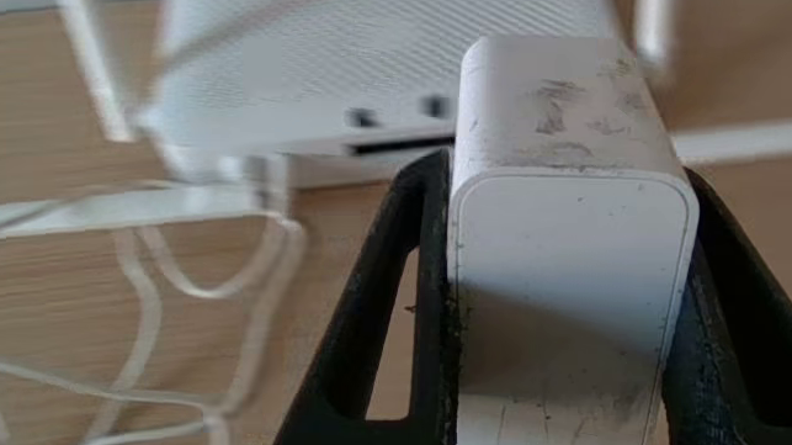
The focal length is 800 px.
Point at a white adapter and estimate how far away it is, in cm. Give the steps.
Pixel: (574, 204)
Edge pixels: (449, 267), (686, 273)
Size in the image = sqrt((686 - 449)^2 + (273 - 267)^2) = 237 px
Real size ≈ 2.9 cm
Depth = focal length * real size / size in the image = 800 * 2.9 / 237 = 9.8 cm
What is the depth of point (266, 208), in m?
0.34
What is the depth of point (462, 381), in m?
0.11
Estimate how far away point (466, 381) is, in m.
0.11
